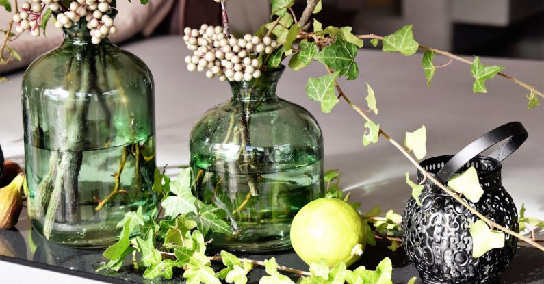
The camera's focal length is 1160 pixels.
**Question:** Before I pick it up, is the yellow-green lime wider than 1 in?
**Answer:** yes

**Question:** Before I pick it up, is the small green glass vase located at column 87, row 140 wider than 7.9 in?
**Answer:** no

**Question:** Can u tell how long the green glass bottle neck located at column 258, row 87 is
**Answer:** roughly 1.9 in

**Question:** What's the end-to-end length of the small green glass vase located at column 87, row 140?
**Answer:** roughly 7.3 in

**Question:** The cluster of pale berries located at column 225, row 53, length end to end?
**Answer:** roughly 2.6 in

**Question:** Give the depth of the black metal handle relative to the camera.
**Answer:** roughly 33.1 in

